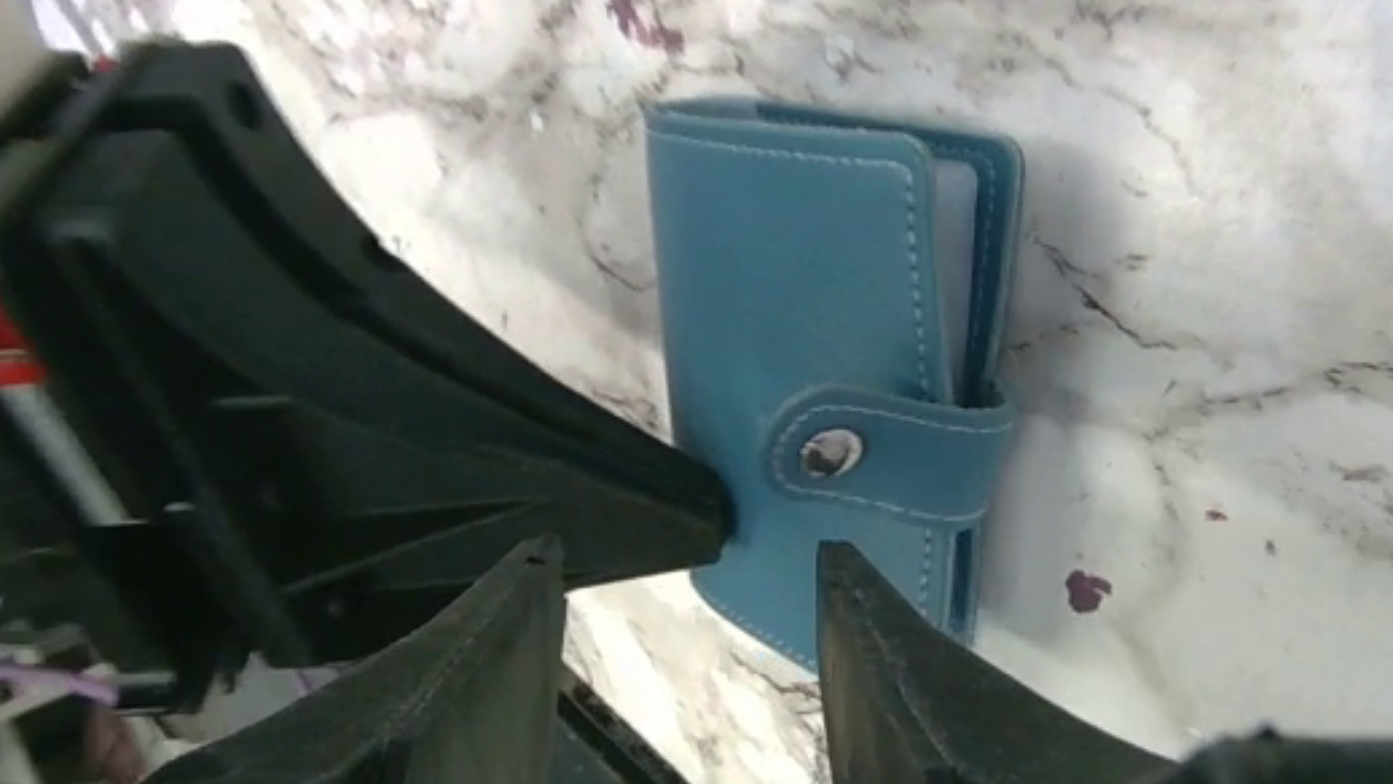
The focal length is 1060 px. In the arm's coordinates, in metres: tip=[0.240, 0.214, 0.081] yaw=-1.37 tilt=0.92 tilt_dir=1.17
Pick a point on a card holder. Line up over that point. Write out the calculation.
Card holder: pixel (833, 242)
Spot straight below the gripper: (862, 479)
Error right in the picture ≈ -0.007 m
Error up in the picture ≈ 0.038 m
Picture right, in the arm's axes = (cos(yaw), sin(yaw)) = (cos(-1.37), sin(-1.37)) = (0.199, -0.980)
Picture up, in the arm's axes = (-sin(yaw), cos(yaw)) = (0.980, 0.199)
Move = error right · picture right + error up · picture up = -0.007 · (0.199, -0.980) + 0.038 · (0.980, 0.199) = (0.036, 0.014) m
New position = tip + move = (0.240, 0.214) + (0.036, 0.014) = (0.276, 0.228) m
Distance to move = √(0.036² + 0.014²) = 0.039 m
Lined up before moving (within 0.02 m)? 0.039 ≥ 0.02, so no
